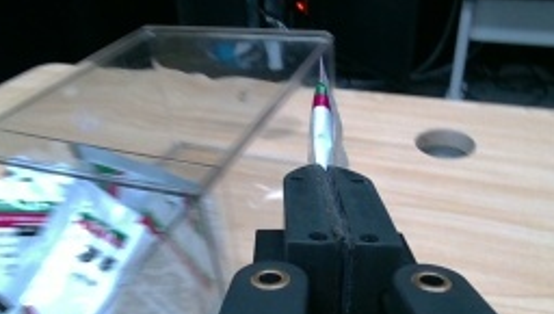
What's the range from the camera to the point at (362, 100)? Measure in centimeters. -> 48.4 cm.
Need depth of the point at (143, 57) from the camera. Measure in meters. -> 0.372 m.
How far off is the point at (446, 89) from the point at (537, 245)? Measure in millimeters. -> 1650 mm.
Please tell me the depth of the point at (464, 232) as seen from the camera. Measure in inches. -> 12.2 in.
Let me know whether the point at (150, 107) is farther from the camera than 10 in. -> Yes.
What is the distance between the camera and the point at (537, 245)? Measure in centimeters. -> 29.3 cm.
